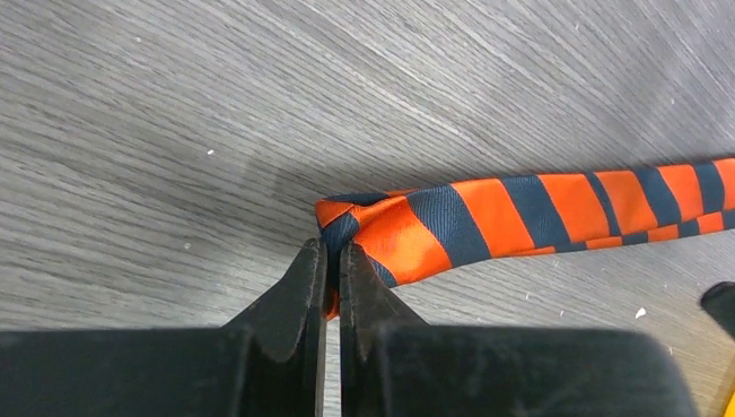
> Estimate how far from the lens the point at column 419, row 33 is.
Looks like 175 millimeters.
> Can you estimate how far the point at column 419, row 33 is from the point at column 89, row 197?
Best guess: 121 millimeters.
> For this image, determine the depth of the point at column 38, row 103.
Looks like 118 millimeters.
> What's the depth of the point at column 677, row 84 in this frame?
About 274 millimeters.
> The point at column 89, row 197 and the point at column 675, row 149: which of them is farther from the lens?
The point at column 675, row 149 is the farther one.
